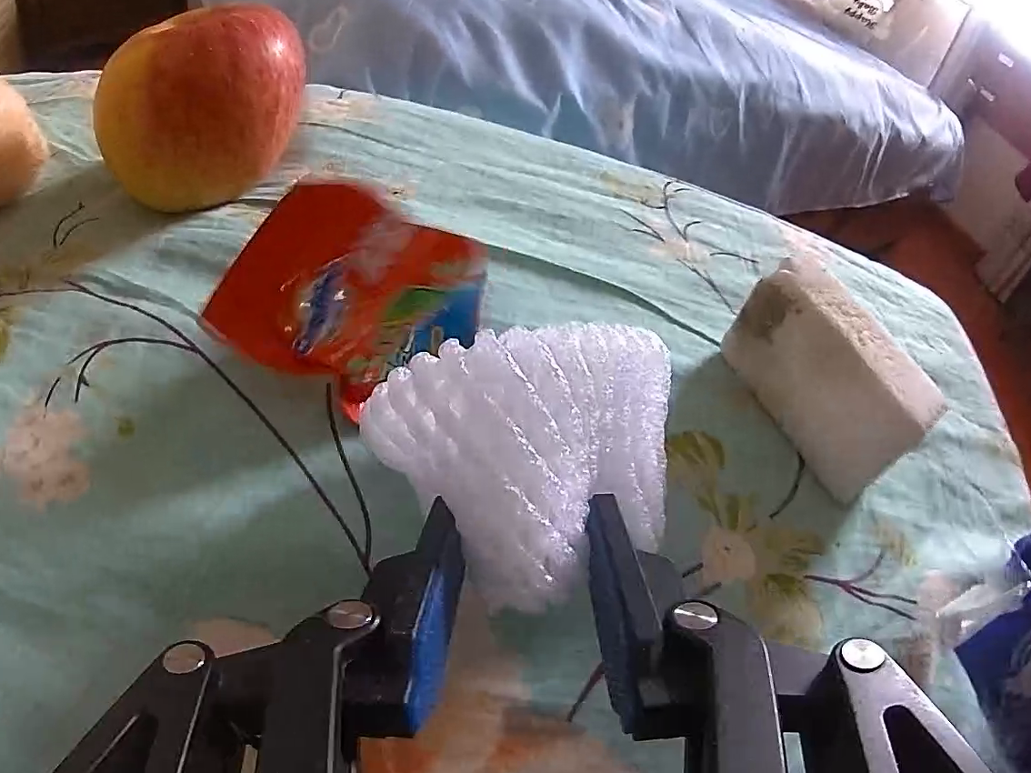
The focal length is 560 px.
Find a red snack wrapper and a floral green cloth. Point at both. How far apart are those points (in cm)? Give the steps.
Red snack wrapper: pixel (347, 300), depth ~ 14.1 cm
Floral green cloth: pixel (47, 518), depth ~ 10.7 cm
Difference across the image ~ 10.0 cm
Depth difference = 14.1 - 10.7 = 3.4 cm
Distance = sqrt(difference across the image**2 + depth difference**2) = sqrt(10.0**2 + 3.4**2) = 10.6 cm
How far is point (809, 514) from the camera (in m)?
0.17
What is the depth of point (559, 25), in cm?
36.4
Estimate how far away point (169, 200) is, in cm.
17.8
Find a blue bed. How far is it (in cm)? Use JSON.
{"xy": [547, 27], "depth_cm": 35.9}
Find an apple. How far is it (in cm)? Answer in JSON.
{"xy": [202, 105], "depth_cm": 15.4}
